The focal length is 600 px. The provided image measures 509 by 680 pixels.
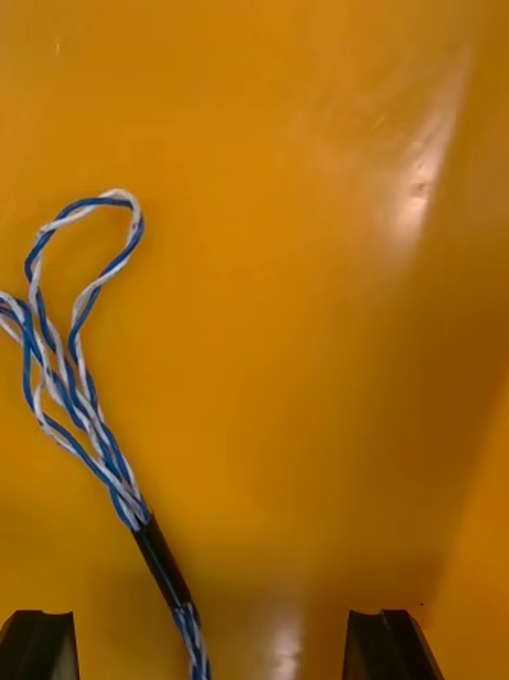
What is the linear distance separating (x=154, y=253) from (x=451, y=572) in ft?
0.302

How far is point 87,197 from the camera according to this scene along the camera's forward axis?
0.098m

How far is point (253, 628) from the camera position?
12.7cm

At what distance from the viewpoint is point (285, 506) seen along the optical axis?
0.123m

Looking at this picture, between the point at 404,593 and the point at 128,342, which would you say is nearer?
the point at 128,342

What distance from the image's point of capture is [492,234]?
0.385 feet

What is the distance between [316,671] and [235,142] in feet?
0.367

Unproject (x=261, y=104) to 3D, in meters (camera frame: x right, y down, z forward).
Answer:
(0.001, -0.041, 0.105)

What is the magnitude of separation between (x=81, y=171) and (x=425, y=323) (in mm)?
70

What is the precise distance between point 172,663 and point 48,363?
7.2cm

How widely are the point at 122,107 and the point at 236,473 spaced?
7.1 centimetres

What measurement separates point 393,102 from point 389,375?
2.00 inches

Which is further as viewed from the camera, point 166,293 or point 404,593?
point 404,593

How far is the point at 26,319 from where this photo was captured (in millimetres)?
99

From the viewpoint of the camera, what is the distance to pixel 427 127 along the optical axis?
111 mm

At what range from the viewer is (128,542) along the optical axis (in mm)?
118

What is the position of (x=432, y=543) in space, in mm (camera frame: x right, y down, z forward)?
(37, 43, 130)

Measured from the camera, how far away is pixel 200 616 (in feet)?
0.407

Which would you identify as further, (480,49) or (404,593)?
(404,593)

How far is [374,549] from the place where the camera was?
129mm

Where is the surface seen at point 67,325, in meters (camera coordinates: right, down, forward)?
(-0.033, -0.003, 0.106)
